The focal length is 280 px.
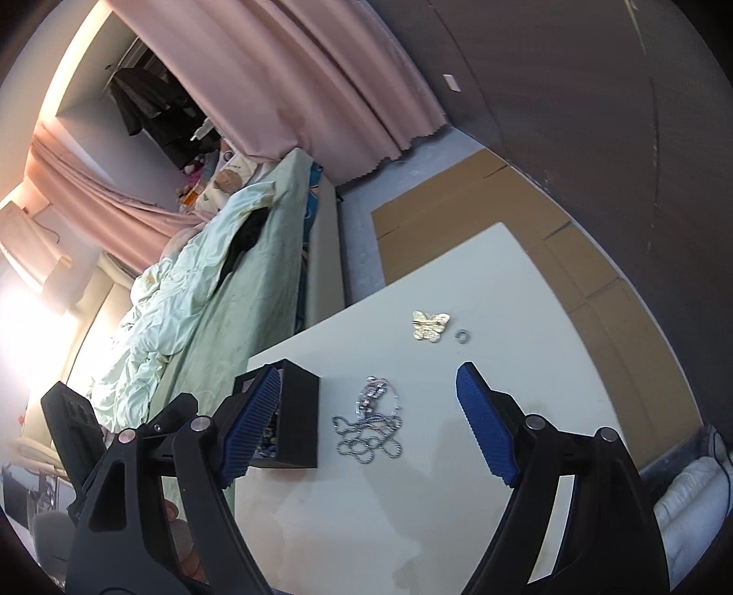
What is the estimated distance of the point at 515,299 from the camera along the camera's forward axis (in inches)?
9.43

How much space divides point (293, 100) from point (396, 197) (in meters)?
0.794

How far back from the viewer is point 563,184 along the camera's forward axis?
0.648m

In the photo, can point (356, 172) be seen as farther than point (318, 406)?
Yes

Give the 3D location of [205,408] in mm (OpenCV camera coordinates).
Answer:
(-318, 225, 457)

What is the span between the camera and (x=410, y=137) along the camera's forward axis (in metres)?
1.471

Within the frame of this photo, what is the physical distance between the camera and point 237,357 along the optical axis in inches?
19.28

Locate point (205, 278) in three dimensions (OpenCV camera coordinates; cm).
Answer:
(-49.2, -4.9, 76.0)

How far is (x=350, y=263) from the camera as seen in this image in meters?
1.257

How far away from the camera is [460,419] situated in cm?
21.2

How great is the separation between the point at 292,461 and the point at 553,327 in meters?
0.273

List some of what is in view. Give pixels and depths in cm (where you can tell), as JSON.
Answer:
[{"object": "gold butterfly-shaped brooch", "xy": [429, 325], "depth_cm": 28.1}, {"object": "small silver ring", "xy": [462, 337]}, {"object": "silver ball-chain necklace", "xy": [369, 433]}]

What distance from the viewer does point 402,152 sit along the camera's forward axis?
163.3 cm

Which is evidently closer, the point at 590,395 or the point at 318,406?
the point at 590,395

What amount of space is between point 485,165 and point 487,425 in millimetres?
1285

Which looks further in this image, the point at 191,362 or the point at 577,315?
the point at 191,362

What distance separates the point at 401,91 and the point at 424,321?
146.0 cm

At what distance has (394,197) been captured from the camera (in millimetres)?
1364
